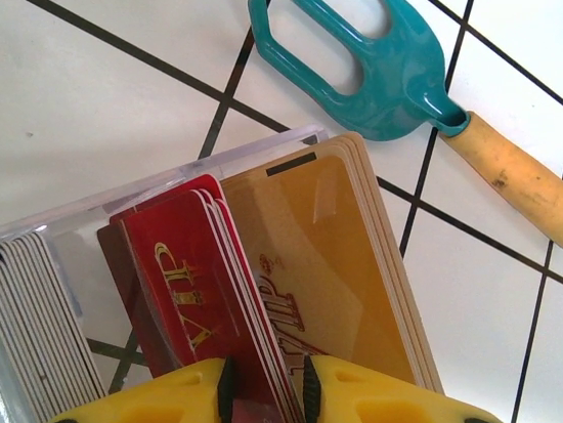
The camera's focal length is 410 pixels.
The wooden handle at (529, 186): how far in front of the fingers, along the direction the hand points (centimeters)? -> approximately 11.4 cm
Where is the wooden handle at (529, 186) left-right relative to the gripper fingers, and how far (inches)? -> right: 5.0 in
